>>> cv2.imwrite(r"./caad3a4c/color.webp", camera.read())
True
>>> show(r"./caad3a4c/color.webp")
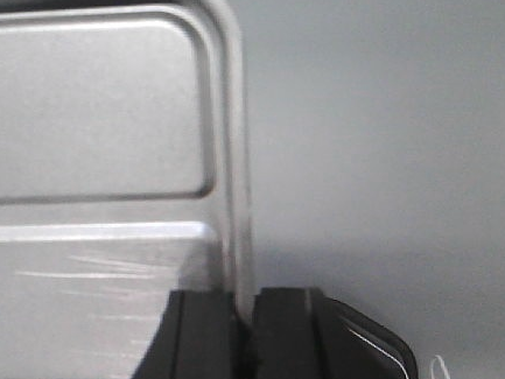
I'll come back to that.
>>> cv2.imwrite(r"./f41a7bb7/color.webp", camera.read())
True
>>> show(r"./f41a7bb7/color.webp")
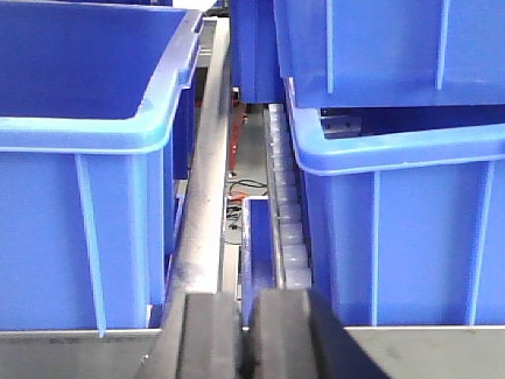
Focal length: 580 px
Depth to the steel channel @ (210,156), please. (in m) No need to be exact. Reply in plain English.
0.61 m from the camera.
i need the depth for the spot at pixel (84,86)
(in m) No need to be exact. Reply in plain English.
The camera is 0.64 m from the spot at pixel (84,86).
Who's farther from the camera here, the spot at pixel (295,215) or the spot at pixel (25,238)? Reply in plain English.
The farther one is the spot at pixel (295,215).
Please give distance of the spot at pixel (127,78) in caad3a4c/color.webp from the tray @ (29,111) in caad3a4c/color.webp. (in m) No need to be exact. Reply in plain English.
My estimate is 0.02 m.
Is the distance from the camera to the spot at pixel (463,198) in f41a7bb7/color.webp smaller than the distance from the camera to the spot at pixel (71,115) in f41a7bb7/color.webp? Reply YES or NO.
YES
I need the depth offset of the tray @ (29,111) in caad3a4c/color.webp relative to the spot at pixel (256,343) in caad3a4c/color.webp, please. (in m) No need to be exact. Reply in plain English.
Around 0.02 m, I think.
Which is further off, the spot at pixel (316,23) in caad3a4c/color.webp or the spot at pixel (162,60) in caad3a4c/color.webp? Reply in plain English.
The spot at pixel (316,23) in caad3a4c/color.webp, by depth.
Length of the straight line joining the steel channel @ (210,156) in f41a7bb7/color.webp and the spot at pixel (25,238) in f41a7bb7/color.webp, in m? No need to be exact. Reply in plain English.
~0.29 m
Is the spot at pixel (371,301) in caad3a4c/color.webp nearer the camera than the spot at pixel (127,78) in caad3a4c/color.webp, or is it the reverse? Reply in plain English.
Closer: the spot at pixel (127,78) in caad3a4c/color.webp
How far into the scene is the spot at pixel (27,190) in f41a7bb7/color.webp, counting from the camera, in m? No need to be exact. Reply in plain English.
The depth is 0.33 m.
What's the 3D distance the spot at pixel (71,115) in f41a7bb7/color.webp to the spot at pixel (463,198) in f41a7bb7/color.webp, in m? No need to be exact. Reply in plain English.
Straight line: 0.44 m.
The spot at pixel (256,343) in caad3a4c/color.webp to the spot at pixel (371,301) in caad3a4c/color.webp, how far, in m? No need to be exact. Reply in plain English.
Straight line: 0.90 m.
